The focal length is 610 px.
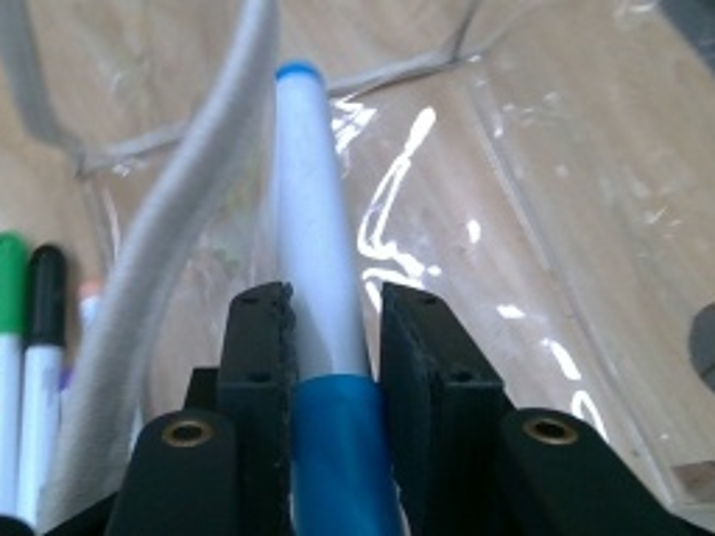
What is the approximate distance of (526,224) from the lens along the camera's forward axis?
0.302 m

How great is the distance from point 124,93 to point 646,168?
0.861 feet

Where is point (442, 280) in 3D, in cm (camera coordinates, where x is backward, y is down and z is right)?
(-28.5, 0.6, 3.8)

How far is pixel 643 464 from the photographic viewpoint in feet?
0.888

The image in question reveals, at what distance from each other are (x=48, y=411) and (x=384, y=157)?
18.9cm

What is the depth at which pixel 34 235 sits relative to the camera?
0.260 metres

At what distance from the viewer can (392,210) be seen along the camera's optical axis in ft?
0.960

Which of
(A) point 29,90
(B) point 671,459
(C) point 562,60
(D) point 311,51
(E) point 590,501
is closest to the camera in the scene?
(E) point 590,501

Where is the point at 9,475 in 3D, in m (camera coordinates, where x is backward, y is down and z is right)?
(-0.214, 0.079, -0.132)

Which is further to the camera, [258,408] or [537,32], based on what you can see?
[537,32]

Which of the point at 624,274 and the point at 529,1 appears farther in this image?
the point at 529,1

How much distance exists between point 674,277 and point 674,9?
0.160m

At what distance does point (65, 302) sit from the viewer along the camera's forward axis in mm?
242

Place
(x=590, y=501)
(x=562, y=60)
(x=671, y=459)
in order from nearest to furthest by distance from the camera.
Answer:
(x=590, y=501)
(x=671, y=459)
(x=562, y=60)

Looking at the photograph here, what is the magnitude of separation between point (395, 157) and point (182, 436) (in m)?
0.250

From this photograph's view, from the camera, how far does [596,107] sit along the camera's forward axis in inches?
13.04

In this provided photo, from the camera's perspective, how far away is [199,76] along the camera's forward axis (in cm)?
30.1

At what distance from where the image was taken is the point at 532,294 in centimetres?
29.0

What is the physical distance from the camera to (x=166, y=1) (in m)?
0.313

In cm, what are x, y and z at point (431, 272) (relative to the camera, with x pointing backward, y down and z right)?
(-28.5, 0.2, 3.3)

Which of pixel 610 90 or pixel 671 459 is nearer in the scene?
pixel 671 459

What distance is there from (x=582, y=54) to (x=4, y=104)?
29.8 cm

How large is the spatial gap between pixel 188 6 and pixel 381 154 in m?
0.130
